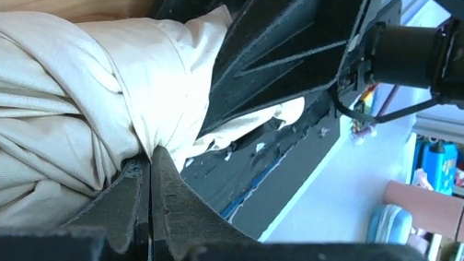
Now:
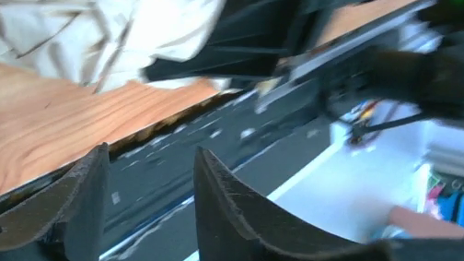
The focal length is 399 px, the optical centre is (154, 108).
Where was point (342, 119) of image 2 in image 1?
[350, 109]
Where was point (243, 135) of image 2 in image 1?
[258, 149]
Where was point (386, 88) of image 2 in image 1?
[397, 71]
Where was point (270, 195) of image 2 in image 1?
[285, 207]
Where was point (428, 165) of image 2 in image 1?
[415, 133]
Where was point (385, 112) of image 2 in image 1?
[385, 94]
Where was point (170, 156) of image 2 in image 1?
hidden
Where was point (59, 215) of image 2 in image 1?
on the gripper
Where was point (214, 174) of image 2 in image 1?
on the gripper
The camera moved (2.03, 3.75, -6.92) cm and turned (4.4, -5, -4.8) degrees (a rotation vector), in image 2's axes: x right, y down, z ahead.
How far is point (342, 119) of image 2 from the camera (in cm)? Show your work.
In image 1: (350, 109)
Lens distortion: small
With the camera's turn undone = (350, 109) rotated by (-4.4, 5, 4.8) degrees = (394, 159)
Shift in x = 394 - 342 = 52 px
Pixels from centre = 394 - 154 = 240 px
Depth = (focal length × move right - pixels from centre × move ahead) / shift = (399 × 2.03 - 240 × (-6.92)) / 52 = (809.97 - (-1660.8)) / 52 = 2470.77 / 52 = 47.5 cm
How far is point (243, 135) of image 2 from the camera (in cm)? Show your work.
In image 1: (258, 149)
Lens distortion: small
With the camera's turn undone = (258, 149) rotated by (-4.4, 5, 4.8) degrees = (292, 192)
Shift in y = 192 - 135 = 57 px
Pixels from centre = 192 - 108 = 84 px
Depth = (focal length × move down - pixels from centre × move ahead) / shift = (399 × 3.75 - 84 × (-6.92)) / 57 = (1496.25 - (-581.28)) / 57 = 2077.53 / 57 = 36.4 cm
